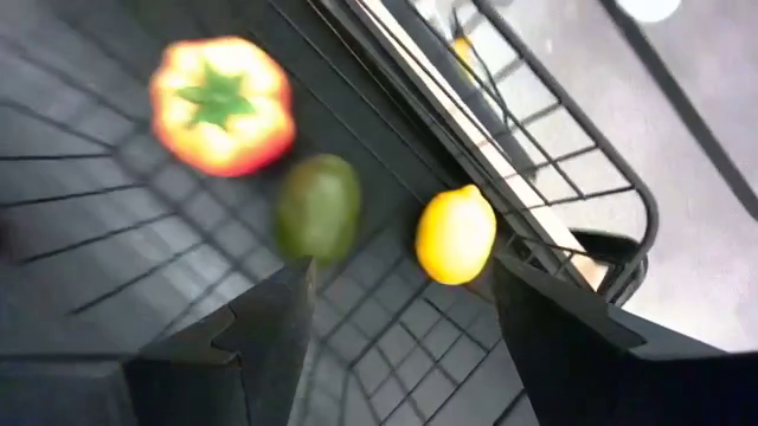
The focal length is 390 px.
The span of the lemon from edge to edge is fifty-six millimetres.
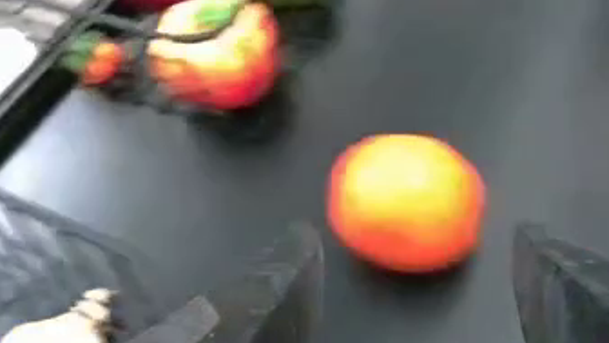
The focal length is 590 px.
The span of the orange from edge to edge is eighty millimetres.
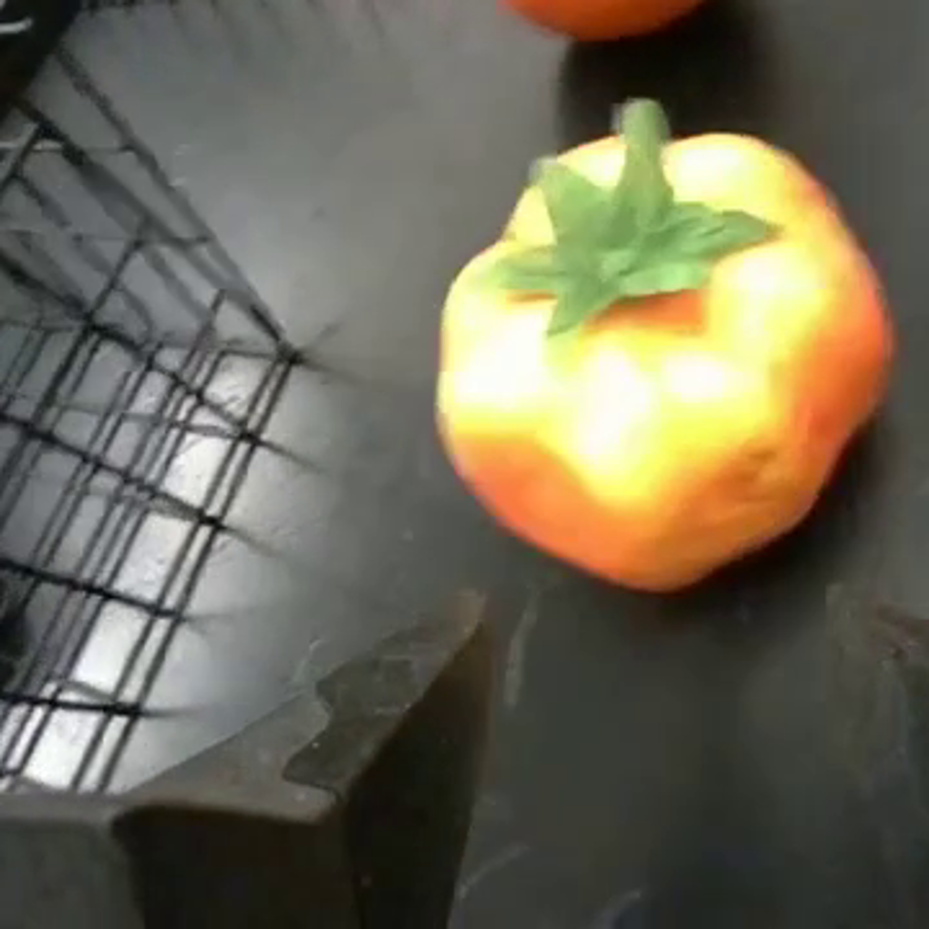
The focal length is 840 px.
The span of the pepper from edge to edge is sixty-seven millimetres.
